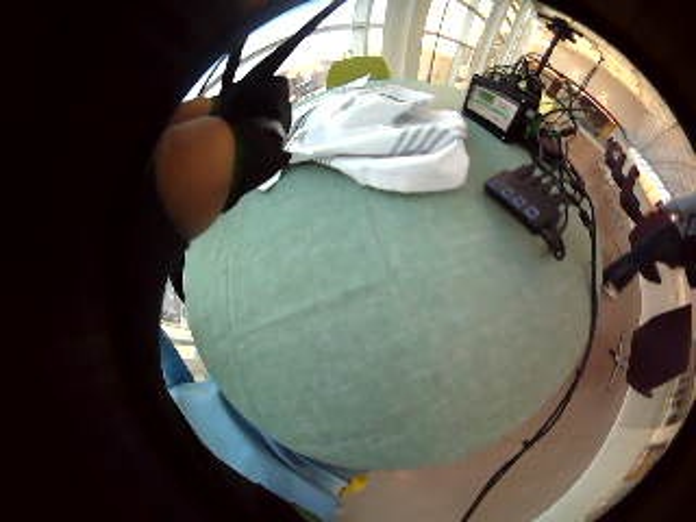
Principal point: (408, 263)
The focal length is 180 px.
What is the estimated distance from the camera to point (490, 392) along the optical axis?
12.3 cm

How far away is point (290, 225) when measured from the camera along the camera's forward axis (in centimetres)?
17.5

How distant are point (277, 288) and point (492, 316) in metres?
0.213

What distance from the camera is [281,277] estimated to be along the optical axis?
6.10 inches

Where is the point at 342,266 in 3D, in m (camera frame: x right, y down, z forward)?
(-0.063, 0.003, 0.165)

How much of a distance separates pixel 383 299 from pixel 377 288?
1.2 cm

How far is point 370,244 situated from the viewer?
0.172 meters

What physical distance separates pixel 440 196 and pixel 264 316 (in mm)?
231

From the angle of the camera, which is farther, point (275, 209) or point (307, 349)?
point (275, 209)

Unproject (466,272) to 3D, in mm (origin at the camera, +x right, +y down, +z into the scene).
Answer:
(54, 9, 161)

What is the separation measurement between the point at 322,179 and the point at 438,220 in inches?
6.32

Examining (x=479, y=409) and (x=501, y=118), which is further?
(x=501, y=118)

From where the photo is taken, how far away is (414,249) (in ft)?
0.560

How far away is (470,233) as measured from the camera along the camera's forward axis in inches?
6.80

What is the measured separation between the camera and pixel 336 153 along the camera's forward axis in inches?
7.21

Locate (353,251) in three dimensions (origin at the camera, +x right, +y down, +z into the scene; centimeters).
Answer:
(-5.4, -1.2, 17.0)

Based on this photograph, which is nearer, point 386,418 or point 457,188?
point 386,418

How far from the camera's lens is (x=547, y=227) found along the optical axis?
0.155 metres

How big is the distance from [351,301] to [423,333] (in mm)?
70

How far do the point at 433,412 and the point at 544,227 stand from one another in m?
0.217

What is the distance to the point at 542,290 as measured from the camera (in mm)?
149
